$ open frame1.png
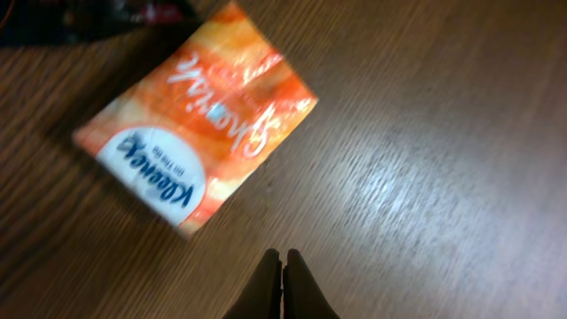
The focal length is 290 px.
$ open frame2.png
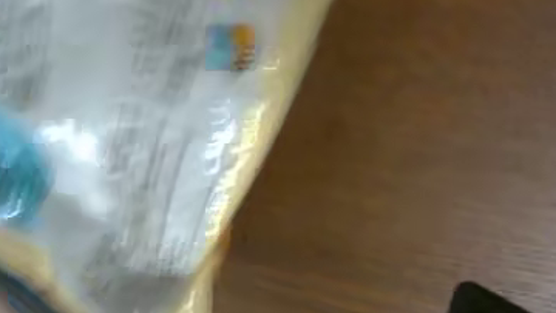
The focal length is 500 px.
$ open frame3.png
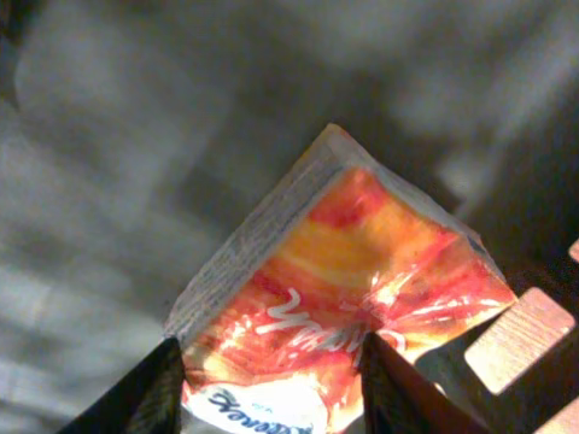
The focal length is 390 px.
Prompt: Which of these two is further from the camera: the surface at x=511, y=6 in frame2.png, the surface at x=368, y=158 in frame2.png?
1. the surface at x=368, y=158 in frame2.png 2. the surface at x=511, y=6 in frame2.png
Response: 1

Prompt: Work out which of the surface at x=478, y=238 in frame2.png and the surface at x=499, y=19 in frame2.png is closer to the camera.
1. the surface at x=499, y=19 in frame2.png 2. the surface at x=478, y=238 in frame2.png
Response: 1

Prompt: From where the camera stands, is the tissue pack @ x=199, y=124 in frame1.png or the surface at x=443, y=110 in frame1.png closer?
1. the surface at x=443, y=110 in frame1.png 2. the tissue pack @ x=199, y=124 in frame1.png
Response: 2

